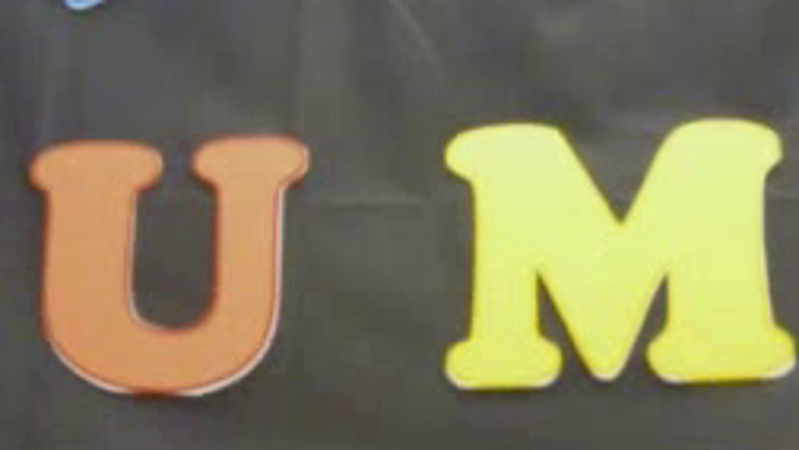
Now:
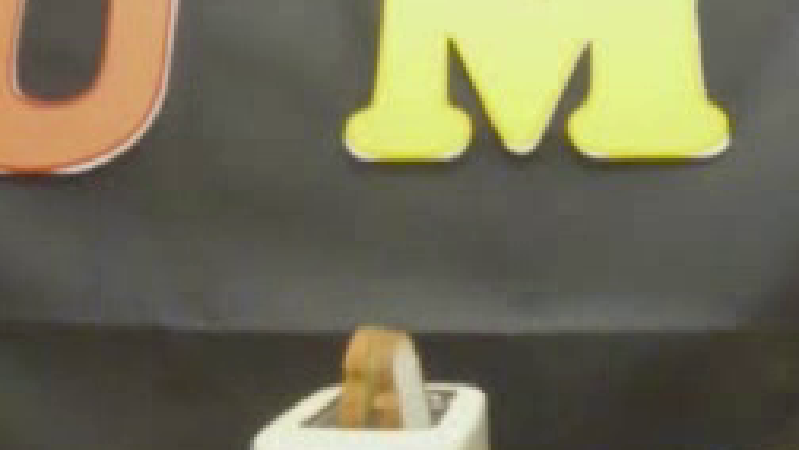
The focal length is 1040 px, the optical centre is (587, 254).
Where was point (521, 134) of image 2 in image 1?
[606, 362]
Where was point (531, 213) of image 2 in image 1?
[617, 430]
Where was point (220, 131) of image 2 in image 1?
[329, 356]
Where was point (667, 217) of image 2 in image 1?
[740, 429]
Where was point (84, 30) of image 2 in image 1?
[194, 259]
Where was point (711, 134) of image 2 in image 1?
[779, 356]
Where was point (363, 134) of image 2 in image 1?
[462, 365]
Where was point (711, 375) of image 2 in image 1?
out of view
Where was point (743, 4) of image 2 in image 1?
out of view
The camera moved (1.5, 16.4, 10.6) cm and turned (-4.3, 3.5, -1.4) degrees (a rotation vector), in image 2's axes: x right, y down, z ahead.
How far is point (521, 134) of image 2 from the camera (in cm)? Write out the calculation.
Match in image 1: (606, 362)
Lens distortion: too large to triangulate
Estimated depth: about 91.6 cm
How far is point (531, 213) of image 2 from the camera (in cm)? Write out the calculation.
Match in image 1: (617, 430)
Lens distortion: too large to triangulate
Estimated depth: about 90.7 cm
